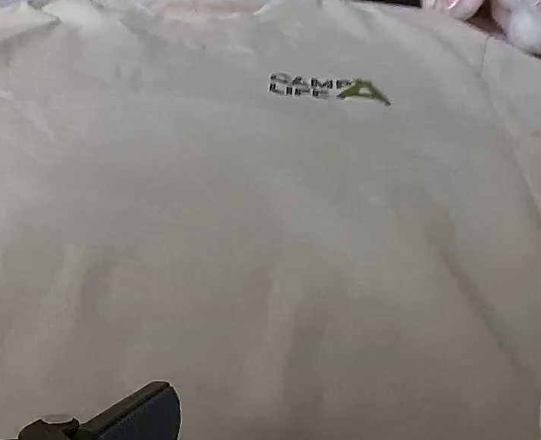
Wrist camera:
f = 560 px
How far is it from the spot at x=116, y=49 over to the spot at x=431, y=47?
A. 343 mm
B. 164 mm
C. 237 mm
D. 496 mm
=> C. 237 mm
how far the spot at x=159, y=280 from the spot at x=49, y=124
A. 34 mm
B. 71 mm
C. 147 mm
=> C. 147 mm
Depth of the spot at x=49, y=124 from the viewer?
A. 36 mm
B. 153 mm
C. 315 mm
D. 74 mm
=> C. 315 mm
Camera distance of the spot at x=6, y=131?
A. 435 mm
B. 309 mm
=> B. 309 mm
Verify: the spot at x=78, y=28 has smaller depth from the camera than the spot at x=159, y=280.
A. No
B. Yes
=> A. No
